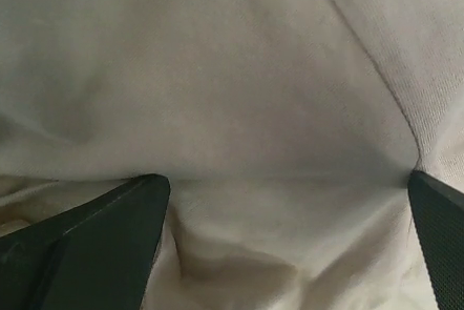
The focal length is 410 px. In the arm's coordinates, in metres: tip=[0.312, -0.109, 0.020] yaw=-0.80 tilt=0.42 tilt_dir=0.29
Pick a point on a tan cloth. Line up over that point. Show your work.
Tan cloth: pixel (281, 43)
Going straight down, the gripper lands at: (285, 180)
Gap right in the image ≈ -0.001 m
Gap up in the image ≈ 0.051 m
Image right, in the arm's axes = (cos(yaw), sin(yaw)) = (cos(-0.80), sin(-0.80)) = (0.697, -0.717)
Image up, in the arm's axes = (-sin(yaw), cos(yaw)) = (0.717, 0.697)
Move = gap right × image right + gap up × image up = -0.001 × (0.697, -0.717) + 0.051 × (0.717, 0.697) = (0.036, 0.036) m
New position = tip + move = (0.312, -0.109) + (0.036, 0.036) = (0.348, -0.073) m
Length of the move = √(0.036² + 0.036²) = 0.051 m
Lined up before the move (within 0.02 m)? 0.051 ≥ 0.02, so no
